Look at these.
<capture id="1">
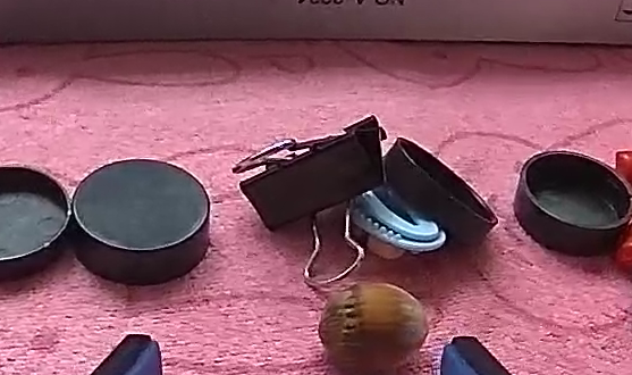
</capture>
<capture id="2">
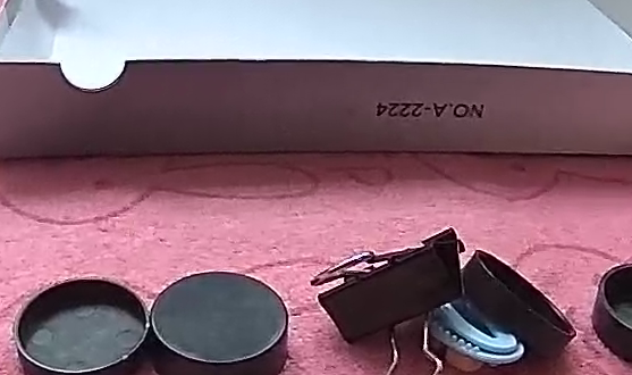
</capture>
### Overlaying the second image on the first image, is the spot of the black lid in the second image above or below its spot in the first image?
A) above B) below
B

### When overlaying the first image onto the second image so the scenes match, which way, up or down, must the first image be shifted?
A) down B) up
A

